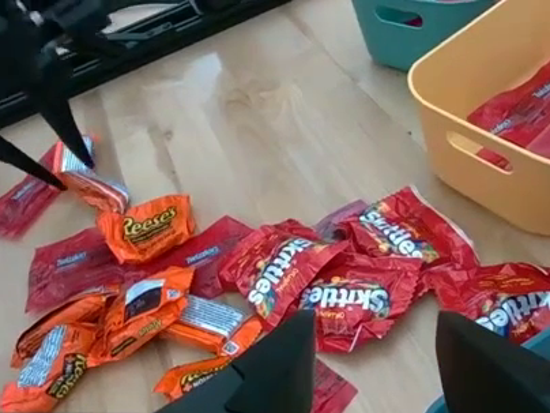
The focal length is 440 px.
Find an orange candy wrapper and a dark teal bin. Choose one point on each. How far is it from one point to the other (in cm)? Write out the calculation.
Orange candy wrapper: pixel (142, 232), depth ≈ 33.6 cm
Dark teal bin: pixel (406, 26), depth ≈ 36.6 cm
Gap in the image plane ≈ 26.8 cm
Depth gap = 36.6 - 33.6 = 3.0 cm
Distance = √(gap in the image plane² + depth gap²) = √(26.8² + 3.0²) = 27.0 cm
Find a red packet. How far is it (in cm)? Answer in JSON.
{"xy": [15, 210], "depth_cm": 40.4}
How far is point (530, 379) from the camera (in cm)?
7.0
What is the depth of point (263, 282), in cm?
28.3
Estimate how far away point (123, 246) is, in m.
0.325
